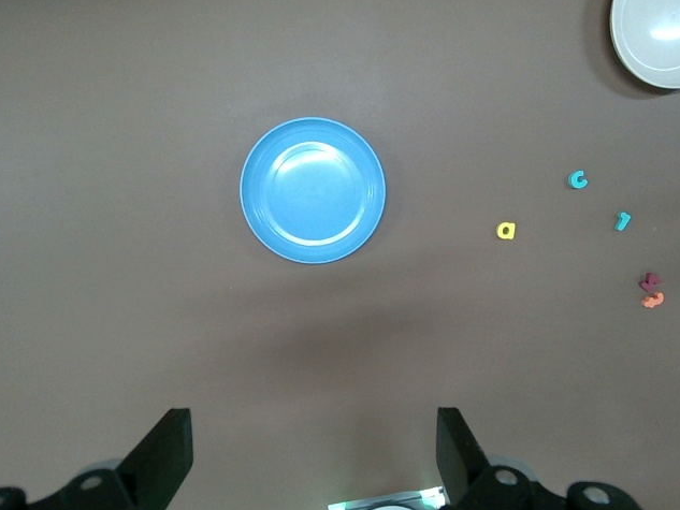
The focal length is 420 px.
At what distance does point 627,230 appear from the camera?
2.027 feet

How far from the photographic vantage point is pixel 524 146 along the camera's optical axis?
1.935 ft

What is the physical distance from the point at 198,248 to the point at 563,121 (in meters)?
0.551

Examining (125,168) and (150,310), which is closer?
(125,168)

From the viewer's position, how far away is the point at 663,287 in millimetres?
636

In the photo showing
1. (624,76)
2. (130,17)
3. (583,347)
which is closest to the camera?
(130,17)

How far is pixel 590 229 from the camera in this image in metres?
0.615

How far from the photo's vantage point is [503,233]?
2.002 ft

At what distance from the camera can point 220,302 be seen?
61.5 centimetres

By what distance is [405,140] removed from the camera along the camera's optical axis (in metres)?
0.583

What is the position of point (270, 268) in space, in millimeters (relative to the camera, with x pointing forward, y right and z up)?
(609, -102, -20)

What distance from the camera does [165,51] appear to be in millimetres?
551

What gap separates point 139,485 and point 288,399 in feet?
1.835

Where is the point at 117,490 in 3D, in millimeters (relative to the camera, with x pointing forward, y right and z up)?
(100, -54, -57)

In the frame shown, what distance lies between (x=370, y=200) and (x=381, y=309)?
166 millimetres

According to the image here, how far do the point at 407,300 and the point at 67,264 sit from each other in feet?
1.636

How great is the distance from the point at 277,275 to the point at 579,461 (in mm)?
590

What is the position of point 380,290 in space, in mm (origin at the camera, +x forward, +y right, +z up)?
(620, 61, -53)

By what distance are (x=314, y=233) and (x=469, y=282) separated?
24.5 cm

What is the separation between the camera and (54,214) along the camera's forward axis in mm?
583

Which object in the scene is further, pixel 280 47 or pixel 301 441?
pixel 301 441

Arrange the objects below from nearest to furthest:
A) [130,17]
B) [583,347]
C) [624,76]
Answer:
1. [130,17]
2. [624,76]
3. [583,347]

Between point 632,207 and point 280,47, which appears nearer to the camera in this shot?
point 280,47
